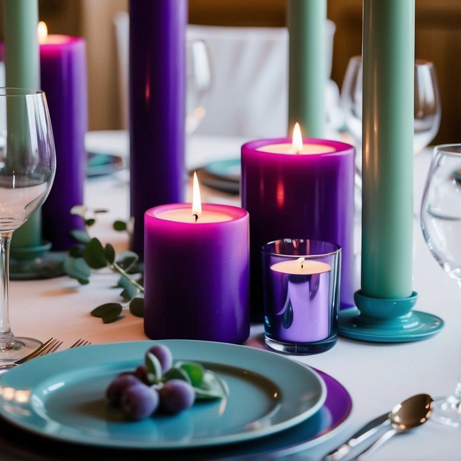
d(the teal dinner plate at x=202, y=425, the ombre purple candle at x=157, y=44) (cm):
47.9
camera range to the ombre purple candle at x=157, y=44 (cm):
141.2
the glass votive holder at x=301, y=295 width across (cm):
6.2
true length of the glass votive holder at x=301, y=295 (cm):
9.3
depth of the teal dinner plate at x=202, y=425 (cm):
102.1
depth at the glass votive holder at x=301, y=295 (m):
1.185
